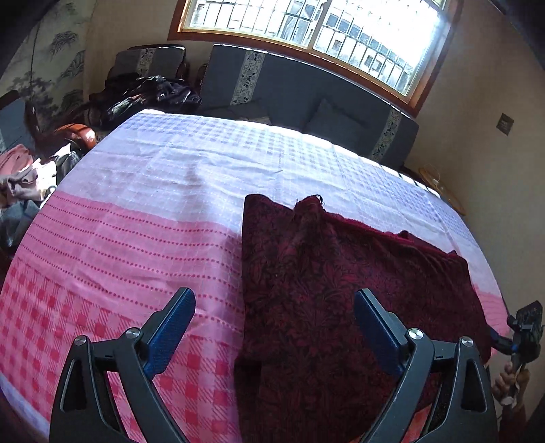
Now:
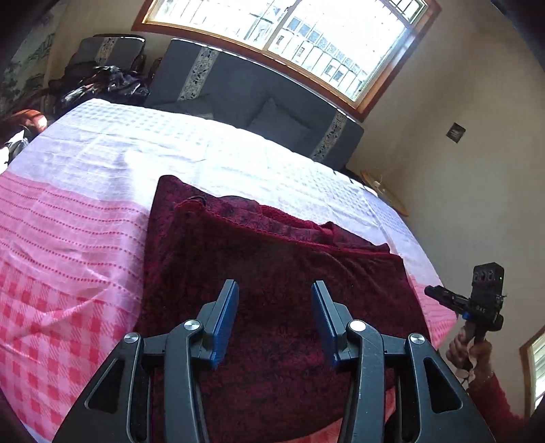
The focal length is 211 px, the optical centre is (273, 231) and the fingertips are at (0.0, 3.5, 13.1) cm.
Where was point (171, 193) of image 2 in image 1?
[263, 216]
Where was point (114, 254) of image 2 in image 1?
[207, 283]
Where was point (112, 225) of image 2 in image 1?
[198, 250]
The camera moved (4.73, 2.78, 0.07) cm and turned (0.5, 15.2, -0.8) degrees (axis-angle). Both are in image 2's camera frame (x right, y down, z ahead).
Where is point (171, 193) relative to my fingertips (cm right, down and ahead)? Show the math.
Same point in image 1: (263, 216)
Lens distortion: too large to triangulate
Depth by eye ~ 22.9 cm
Right of the camera ~ -12.3 cm
Down from the camera ~ -4.5 cm
Offset = (right, down, depth) - fingertips = (-12.3, -4.5, 22.9) - (0.0, 3.5, 13.1) = (-12.3, -8.0, 9.8) cm
Would closing now pinch that exact spot? no
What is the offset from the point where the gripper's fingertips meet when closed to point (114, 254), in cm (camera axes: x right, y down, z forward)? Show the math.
Same point in image 1: (207, 283)
Lens distortion: noticeable, but triangulation still works here
With the camera's turn undone = (207, 283) rotated by (-0.5, -15.2, 0.8) degrees = (137, 291)
Parallax in y = 291 - 254 = 37 px
Pixels from centre = 291 - 231 = 60 px
Depth = (focal length * move down - pixels from centre * move ahead) / parallax = (211 * 2.78 - 60 * 0.07) / 37 = (586.58 - 4.2) / 37 = 582.38 / 37 = 15.7 cm
Right of the camera ~ -15.1 cm
Down from the camera ~ 2.2 cm
Offset = (right, down, depth) - fingertips = (-15.1, 2.2, 15.7) - (0.0, 3.5, 13.1) = (-15.1, -1.3, 2.6) cm
Would closing now pinch that exact spot? no
